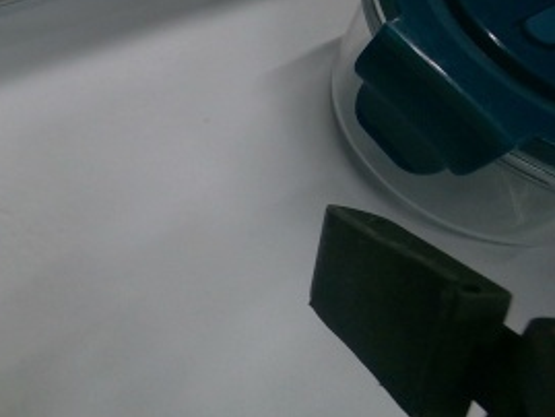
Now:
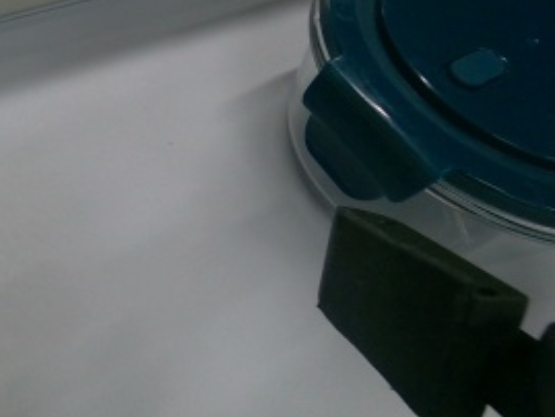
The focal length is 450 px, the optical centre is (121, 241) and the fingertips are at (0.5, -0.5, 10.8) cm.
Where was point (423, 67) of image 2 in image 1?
[494, 25]
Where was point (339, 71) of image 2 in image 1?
[398, 33]
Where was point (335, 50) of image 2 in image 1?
[393, 10]
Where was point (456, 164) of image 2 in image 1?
[534, 130]
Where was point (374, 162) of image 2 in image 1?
[437, 131]
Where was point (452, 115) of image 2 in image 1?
[527, 77]
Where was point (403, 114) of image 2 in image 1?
[472, 78]
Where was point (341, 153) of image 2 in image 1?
[398, 124]
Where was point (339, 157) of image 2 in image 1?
[395, 128]
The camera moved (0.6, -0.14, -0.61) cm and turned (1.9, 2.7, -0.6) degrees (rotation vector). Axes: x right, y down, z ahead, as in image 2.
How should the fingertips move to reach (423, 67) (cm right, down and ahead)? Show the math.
In image 1: (494, 25)
Lens distortion: small
Without the rotation = (494, 25) rotated by (-1.9, -2.7, 0.6) degrees = (457, 54)
Disparity in x = 457 - 423 = 34 px
Pixels from centre = 457 - 121 = 336 px
Depth = (focal length · move right - pixels from centre · move ahead) / disparity = (450 · 0.6 - 336 · (-0.61)) / 34 = (270 - (-204.96)) / 34 = 474.96 / 34 = 14.0 cm
Right of the camera = (x - centre x) · depth / focal length = (423 - 121) · 14.0 / 450 = 9.4 cm
Down from the camera = (y - centre y) · depth / focal length = (67 - 241) · 14.0 / 450 = -5.4 cm
From the fingertips = (right, down, depth) - fingertips = (9.4, -5.4, 14.0) - (0.5, -0.5, 10.8) = (8.9, -4.9, 3.2) cm
Is that point where the fingertips would close? no
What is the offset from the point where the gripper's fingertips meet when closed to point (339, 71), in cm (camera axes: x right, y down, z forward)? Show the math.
In image 1: (398, 33)
Lens distortion: small
Without the rotation = (398, 33) rotated by (-1.9, -2.7, 0.6) degrees = (368, 59)
Disparity in x = 368 - 339 = 29 px
Pixels from centre = 368 - 121 = 247 px
Depth = (focal length · move right - pixels from centre · move ahead) / disparity = (450 · 0.6 - 247 · (-0.61)) / 29 = (270 - (-150.67)) / 29 = 420.67 / 29 = 14.5 cm
Right of the camera = (x - centre x) · depth / focal length = (339 - 121) · 14.5 / 450 = 7.0 cm
Down from the camera = (y - centre y) · depth / focal length = (71 - 241) · 14.5 / 450 = -5.5 cm
From the fingertips = (right, down, depth) - fingertips = (7.0, -5.5, 14.5) - (0.5, -0.5, 10.8) = (6.5, -5.0, 3.7) cm
Is that point where the fingertips would close? no
